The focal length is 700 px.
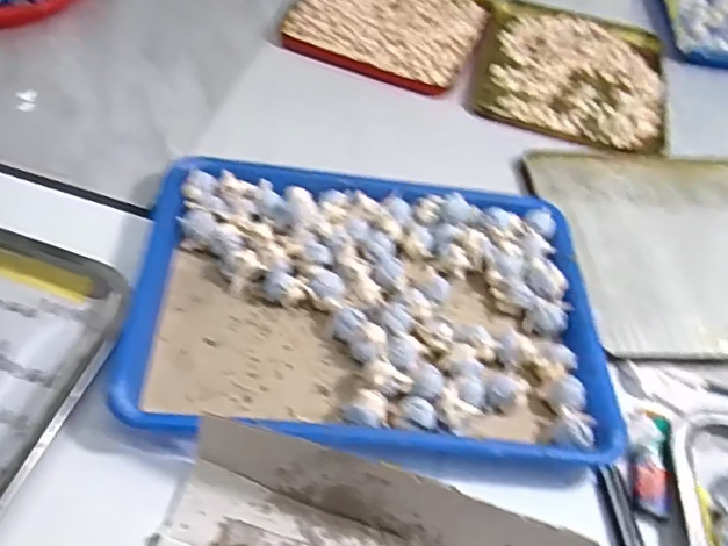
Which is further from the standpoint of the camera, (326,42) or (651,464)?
(326,42)

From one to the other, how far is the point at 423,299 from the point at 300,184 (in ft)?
0.452

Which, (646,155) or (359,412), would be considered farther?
(646,155)

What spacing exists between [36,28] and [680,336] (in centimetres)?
64.3

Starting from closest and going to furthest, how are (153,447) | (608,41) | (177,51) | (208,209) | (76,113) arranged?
1. (153,447)
2. (208,209)
3. (76,113)
4. (177,51)
5. (608,41)

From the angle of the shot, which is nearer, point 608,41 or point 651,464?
point 651,464

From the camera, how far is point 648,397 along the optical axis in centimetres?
50.4

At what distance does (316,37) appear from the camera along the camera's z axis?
2.401 feet

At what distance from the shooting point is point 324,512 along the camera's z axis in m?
0.412

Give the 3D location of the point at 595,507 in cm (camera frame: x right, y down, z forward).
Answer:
(14.7, 14.9, 44.9)

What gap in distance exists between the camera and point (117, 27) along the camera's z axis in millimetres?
676

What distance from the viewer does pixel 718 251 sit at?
617mm

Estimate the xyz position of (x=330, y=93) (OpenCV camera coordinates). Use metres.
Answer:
(-0.033, -0.176, 0.686)

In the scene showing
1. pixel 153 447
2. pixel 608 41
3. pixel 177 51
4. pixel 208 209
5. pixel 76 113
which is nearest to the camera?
pixel 153 447

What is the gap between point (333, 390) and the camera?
1.538 feet

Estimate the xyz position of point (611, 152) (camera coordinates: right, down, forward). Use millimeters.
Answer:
(235, -114, 676)

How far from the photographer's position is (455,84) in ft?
2.362

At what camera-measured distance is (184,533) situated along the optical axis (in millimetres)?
389

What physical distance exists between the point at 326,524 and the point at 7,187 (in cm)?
36.8

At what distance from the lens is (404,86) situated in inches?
28.20

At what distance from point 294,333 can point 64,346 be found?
154 millimetres

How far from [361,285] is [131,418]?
0.602 feet

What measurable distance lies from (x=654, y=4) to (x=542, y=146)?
1.107ft
